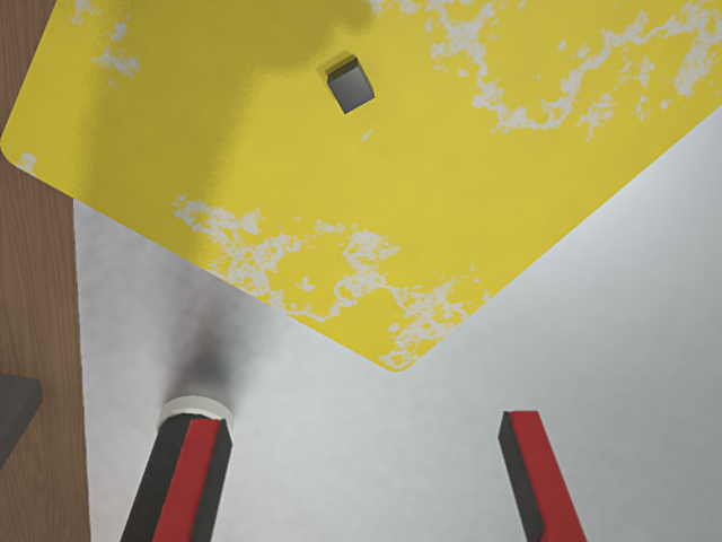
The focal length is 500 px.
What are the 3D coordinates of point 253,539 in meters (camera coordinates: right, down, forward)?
(-0.172, 0.428, 0.793)

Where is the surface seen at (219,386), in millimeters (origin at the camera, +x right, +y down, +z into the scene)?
(-166, 136, 584)

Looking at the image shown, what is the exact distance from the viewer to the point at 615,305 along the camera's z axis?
1.746 feet

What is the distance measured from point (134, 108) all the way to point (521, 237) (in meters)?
0.357

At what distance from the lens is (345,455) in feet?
2.203

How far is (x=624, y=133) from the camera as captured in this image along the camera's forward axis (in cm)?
41.9

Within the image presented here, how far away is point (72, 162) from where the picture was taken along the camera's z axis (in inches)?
16.38

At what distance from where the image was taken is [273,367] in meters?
0.568

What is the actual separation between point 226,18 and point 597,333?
1.585 ft

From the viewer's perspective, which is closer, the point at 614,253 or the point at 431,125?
the point at 431,125

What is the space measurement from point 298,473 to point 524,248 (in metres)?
0.443

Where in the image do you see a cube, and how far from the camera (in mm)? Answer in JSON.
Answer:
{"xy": [350, 86], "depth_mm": 363}

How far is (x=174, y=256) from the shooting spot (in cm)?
47.6

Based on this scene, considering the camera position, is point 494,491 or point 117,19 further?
point 494,491

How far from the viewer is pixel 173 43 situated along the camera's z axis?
0.366 meters

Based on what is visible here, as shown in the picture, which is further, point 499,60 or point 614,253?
point 614,253

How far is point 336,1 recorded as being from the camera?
0.354 meters

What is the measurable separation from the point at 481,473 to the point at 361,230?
0.442m
